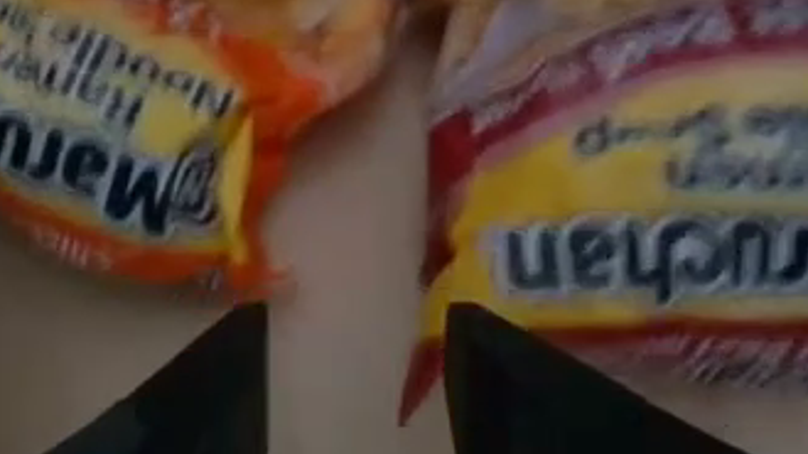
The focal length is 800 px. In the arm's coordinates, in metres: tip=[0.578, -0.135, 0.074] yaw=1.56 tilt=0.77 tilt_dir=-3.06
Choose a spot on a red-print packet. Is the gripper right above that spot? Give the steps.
Red-print packet: pixel (735, 239)
Going straight down, the gripper lands at: (377, 421)
Gap right in the picture ≈ 0.062 m
Gap up in the picture ≈ 0.023 m
Picture right, in the arm's axes = (cos(yaw), sin(yaw)) = (cos(1.56), sin(1.56)) = (0.011, 1.000)
Picture up, in the arm's axes = (-sin(yaw), cos(yaw)) = (-1.000, 0.011)
Move = gap right × picture right + gap up × picture up = 0.062 × (0.011, 1.000) + 0.023 × (-1.000, 0.011) = (-0.022, 0.062) m
Goal = tip + move = (0.578, -0.135) + (-0.022, 0.062) = (0.556, -0.073) m
Distance to move = √((-0.022)² + 0.062²) = 0.066 m
Lined up (within 0.02 m)? 0.066 ≥ 0.02, so no
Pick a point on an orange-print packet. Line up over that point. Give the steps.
Orange-print packet: pixel (84, 128)
Going straight down, the gripper lands at: (377, 421)
Gap right in the picture ≈ -0.055 m
Gap up in the picture ≈ 0.049 m
Picture right, in the arm's axes = (cos(yaw), sin(yaw)) = (cos(1.56), sin(1.56)) = (0.011, 1.000)
Picture up, in the arm's axes = (-sin(yaw), cos(yaw)) = (-1.000, 0.011)
Move = gap right × picture right + gap up × picture up = -0.055 × (0.011, 1.000) + 0.049 × (-1.000, 0.011) = (-0.050, -0.054) m
Goal = tip + move = (0.578, -0.135) + (-0.050, -0.054) = (0.528, -0.189) m
Distance to move = √((-0.050)² + (-0.054)²) = 0.074 m
Lined up before moving (within 0.02 m)? 0.074 ≥ 0.02, so no
